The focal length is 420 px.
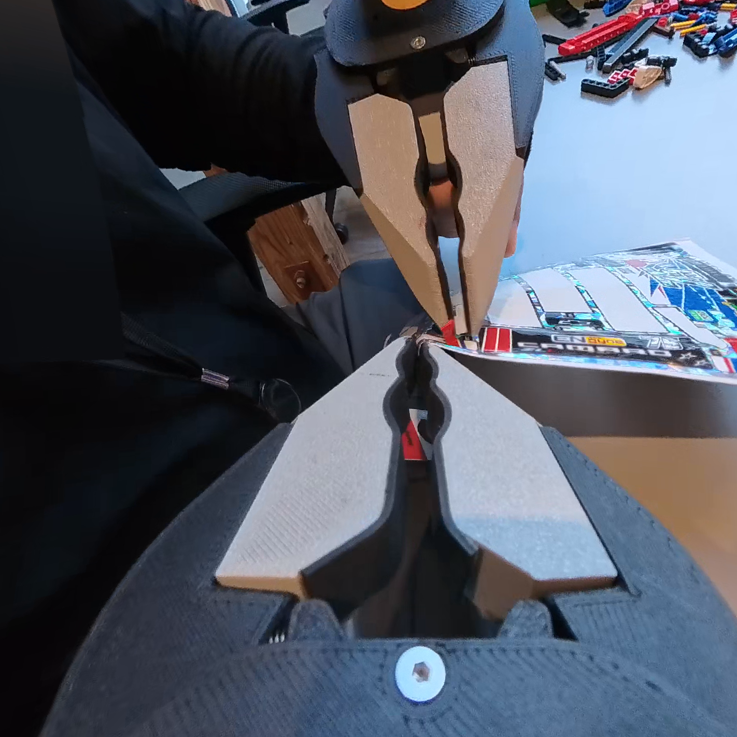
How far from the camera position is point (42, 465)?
0.605 feet

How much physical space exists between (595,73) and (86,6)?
428mm

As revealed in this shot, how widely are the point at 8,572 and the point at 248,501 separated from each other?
15.1cm

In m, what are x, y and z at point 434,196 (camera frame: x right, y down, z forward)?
(0.034, -0.083, 0.204)

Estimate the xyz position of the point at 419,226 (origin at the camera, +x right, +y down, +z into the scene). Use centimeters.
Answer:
(2.0, -5.1, 15.2)

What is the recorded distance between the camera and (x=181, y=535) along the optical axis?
0.074 m

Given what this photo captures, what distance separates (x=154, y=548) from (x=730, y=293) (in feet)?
0.761

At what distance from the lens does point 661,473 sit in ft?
0.578

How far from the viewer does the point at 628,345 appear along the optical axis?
0.145 meters

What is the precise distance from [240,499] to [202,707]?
0.035 meters

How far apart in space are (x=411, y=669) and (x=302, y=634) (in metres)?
0.016

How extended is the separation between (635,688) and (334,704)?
0.035 metres

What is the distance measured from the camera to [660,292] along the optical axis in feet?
0.575

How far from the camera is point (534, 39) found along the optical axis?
154 mm

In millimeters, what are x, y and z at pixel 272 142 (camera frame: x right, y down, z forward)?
(-73, -183, 363)

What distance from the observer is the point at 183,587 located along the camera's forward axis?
6.5 cm

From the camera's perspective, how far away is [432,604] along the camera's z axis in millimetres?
183

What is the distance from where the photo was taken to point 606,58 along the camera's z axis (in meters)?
0.402
